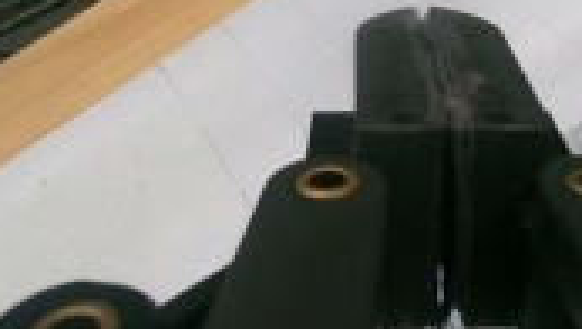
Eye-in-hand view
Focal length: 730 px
what depth is the spot at pixel (166, 149) at
0.285 meters
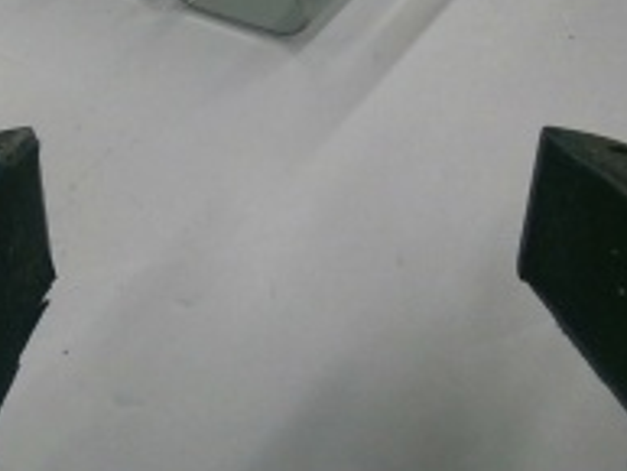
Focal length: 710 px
what depth is the spot at pixel (14, 40) at
0.220 meters
